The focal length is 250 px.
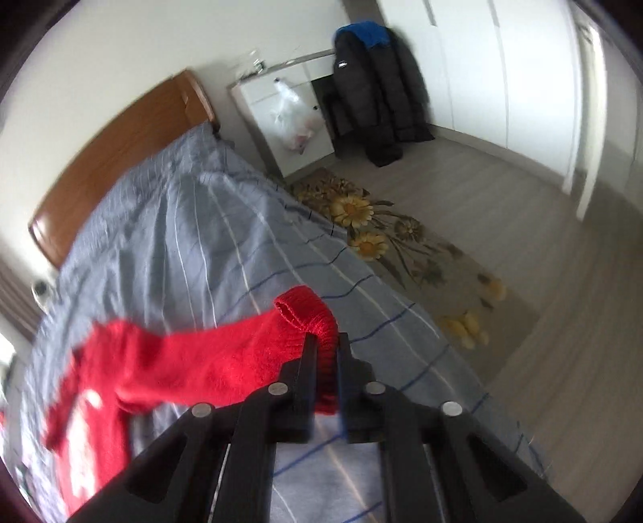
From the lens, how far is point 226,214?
1.235ft

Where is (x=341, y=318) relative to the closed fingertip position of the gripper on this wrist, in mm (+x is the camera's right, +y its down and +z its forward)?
(13, -2, 71)

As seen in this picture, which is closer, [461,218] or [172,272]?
[172,272]

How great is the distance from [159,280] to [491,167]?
159.8 cm

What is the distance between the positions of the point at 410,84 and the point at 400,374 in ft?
5.616

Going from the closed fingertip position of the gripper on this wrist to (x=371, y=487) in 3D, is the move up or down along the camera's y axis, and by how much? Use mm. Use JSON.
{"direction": "down", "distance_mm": 85}

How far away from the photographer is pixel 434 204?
105.1 centimetres

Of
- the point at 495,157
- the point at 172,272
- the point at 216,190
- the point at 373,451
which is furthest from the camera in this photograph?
the point at 495,157

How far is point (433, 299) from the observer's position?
77.2 centimetres

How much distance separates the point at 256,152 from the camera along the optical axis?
164.5cm

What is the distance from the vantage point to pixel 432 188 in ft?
3.693

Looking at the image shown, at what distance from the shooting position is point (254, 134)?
140.0 centimetres

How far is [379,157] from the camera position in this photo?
139.0 cm

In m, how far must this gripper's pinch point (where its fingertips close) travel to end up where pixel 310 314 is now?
0.019

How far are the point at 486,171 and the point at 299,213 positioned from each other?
1264 millimetres

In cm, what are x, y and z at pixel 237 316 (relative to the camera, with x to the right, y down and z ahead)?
(-8.2, 3.8, 22.2)

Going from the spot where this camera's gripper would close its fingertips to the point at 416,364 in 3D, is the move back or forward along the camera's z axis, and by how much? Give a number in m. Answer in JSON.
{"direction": "forward", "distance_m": 0.038}

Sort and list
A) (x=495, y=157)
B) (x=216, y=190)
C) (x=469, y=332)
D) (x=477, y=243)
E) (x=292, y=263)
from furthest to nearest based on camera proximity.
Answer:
(x=495, y=157) > (x=477, y=243) > (x=469, y=332) > (x=216, y=190) > (x=292, y=263)

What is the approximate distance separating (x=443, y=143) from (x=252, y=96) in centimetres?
126.8

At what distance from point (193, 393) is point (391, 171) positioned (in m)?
1.439

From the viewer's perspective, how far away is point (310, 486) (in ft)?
0.369

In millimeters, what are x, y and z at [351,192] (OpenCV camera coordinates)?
(150, -454, 1287)

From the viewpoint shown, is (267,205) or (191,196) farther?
(191,196)

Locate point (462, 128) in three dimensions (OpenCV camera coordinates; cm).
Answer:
(90.9, -97.3, 122.8)

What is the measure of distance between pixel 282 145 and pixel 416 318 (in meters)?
1.430

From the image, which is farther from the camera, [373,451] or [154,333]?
[154,333]

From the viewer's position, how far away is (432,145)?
1.413m
